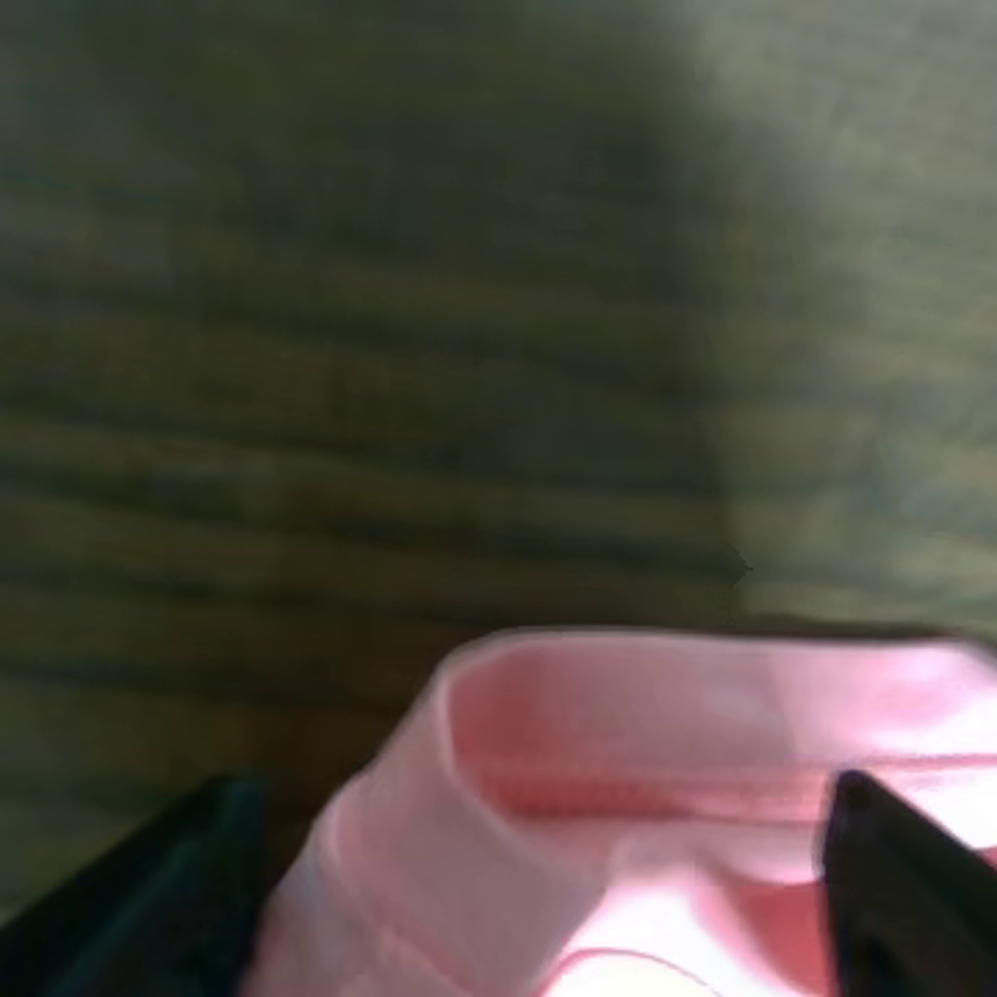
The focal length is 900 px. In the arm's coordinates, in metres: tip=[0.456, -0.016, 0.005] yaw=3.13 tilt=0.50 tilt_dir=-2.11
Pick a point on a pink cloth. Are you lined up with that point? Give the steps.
Pink cloth: at (613, 765)
Going straight down, the gripper lands at: (511, 810)
Gap right in the picture ≈ 0.012 m
Gap up in the picture ≈ 0.003 m
Picture right, in the arm's axes = (cos(yaw), sin(yaw)) = (cos(3.13), sin(3.13)) = (-1.000, 0.012)
Picture up, in the arm's axes = (-sin(yaw), cos(yaw)) = (-0.012, -1.000)
Move = gap right × picture right + gap up × picture up = 0.012 × (-1.000, 0.012) + 0.003 × (-0.012, -1.000) = (-0.012, -0.003) m
New position = tip + move = (0.456, -0.016) + (-0.012, -0.003) = (0.444, -0.019) m
Distance to move = √((-0.012)² + (-0.003)²) = 0.012 m
Lined up (within 0.02 m)? 0.012 < 0.02, so yes
